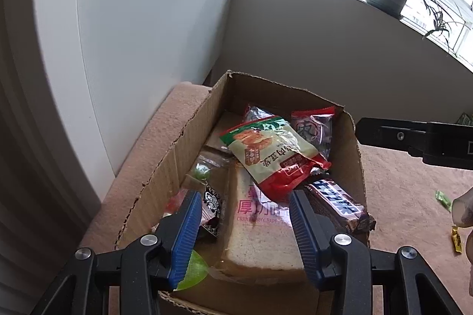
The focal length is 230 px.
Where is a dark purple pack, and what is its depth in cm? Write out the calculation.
Pixel: (310, 126)
Endpoints: (293, 128), (332, 132)
Span in the image = √((332 − 293)² + (132 − 128)²) = 39 px
True span ≈ 4.6 cm
Depth = focal length × true span / span in the image = 230 × 4.6 / 39 = 27.1 cm
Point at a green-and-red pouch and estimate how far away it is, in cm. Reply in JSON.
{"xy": [272, 157], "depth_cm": 21.2}
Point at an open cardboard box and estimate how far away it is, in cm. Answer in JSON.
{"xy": [160, 179], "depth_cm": 16.9}
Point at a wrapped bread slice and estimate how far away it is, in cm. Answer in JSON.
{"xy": [258, 231], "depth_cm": 16.8}
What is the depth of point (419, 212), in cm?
25.9
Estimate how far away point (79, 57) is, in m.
0.119
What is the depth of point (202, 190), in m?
0.218
